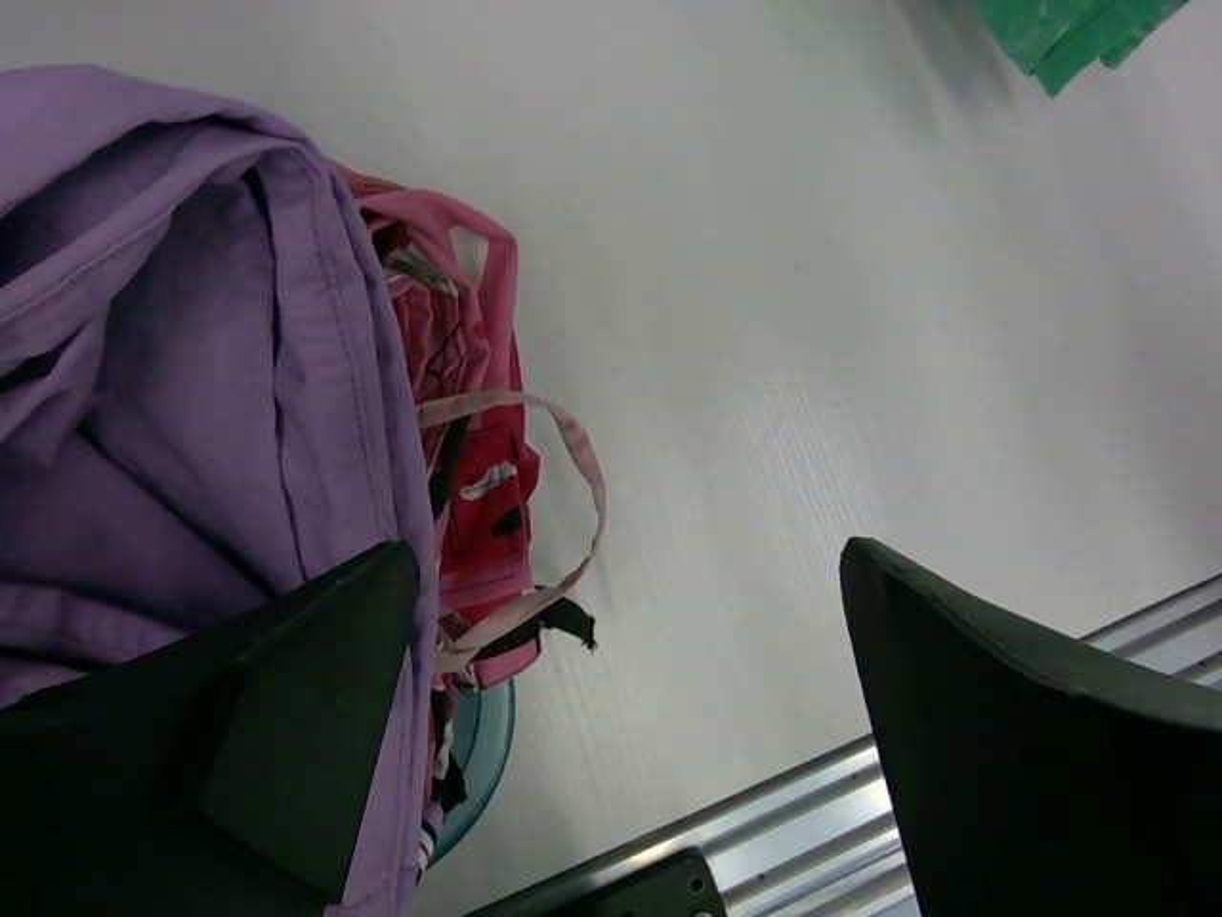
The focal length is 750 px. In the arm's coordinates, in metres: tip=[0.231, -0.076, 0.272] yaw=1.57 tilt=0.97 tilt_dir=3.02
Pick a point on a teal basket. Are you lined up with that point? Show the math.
Teal basket: at (485, 715)
Spot straight below the gripper: (552, 539)
Offset right in the picture ≈ -0.033 m
Offset up in the picture ≈ -0.073 m
Picture right, in the arm's axes = (cos(yaw), sin(yaw)) = (cos(1.57), sin(1.57)) = (0.001, 1.000)
Picture up, in the arm's axes = (-sin(yaw), cos(yaw)) = (-1.000, 0.001)
Move = offset right × picture right + offset up × picture up = -0.033 × (0.001, 1.000) + (-0.073) × (-1.000, 0.001) = (0.073, -0.033) m
Target = tip + move = (0.231, -0.076) + (0.073, -0.033) = (0.304, -0.109) m
Distance to move = √(0.073² + (-0.033)²) = 0.080 m
Lined up (within 0.02 m)? 0.080 ≥ 0.02, so no
